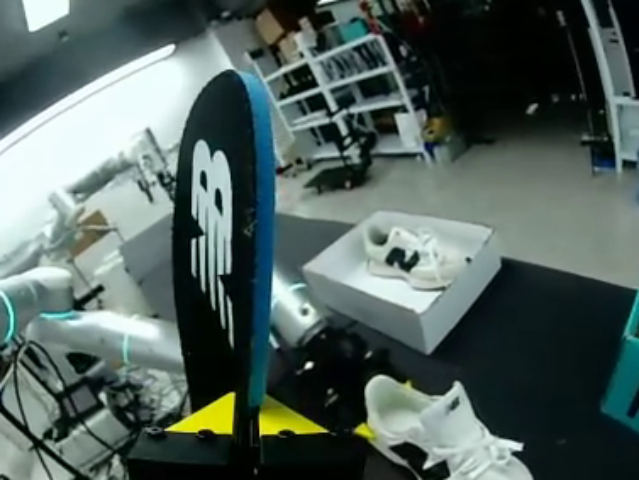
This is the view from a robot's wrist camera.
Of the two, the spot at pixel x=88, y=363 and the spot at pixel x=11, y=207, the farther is the spot at pixel x=11, y=207.
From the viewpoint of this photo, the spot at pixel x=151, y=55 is 4.08 m away.
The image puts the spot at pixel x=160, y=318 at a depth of 1.18 m.
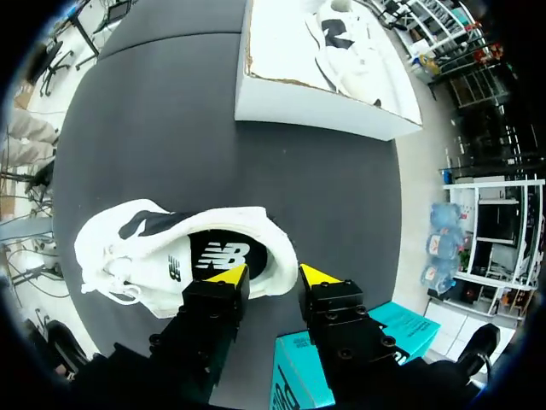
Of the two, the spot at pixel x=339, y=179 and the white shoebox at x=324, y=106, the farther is the spot at pixel x=339, y=179.
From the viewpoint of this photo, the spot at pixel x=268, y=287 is 0.15 m away.
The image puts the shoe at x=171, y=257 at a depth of 0.13 m.
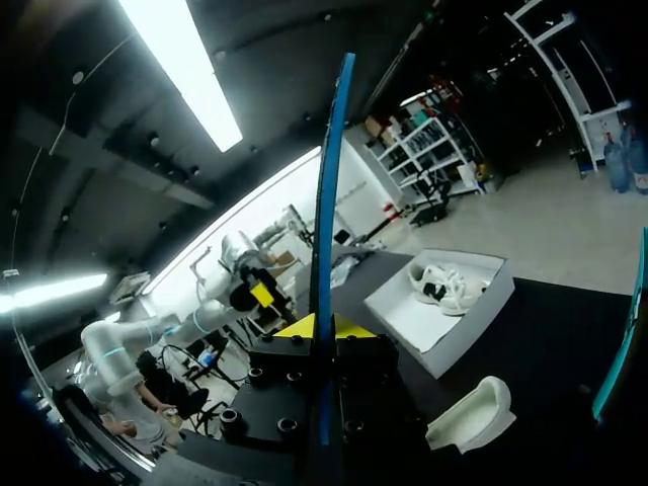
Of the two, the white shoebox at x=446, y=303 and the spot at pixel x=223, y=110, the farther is the spot at pixel x=223, y=110.
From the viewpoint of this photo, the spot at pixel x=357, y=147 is 4.82 m away.
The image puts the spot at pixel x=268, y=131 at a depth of 4.19 m.
